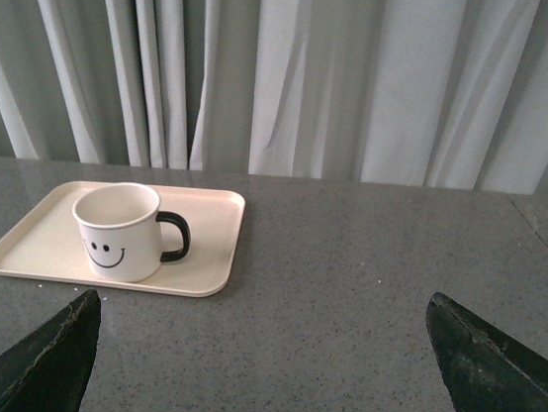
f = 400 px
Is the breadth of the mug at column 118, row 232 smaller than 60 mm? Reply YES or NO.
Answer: NO.
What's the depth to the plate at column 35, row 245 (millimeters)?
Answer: 517 mm.
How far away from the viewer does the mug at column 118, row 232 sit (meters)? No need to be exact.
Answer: 0.40 m.
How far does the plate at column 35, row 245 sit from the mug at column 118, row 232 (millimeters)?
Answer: 186 mm.
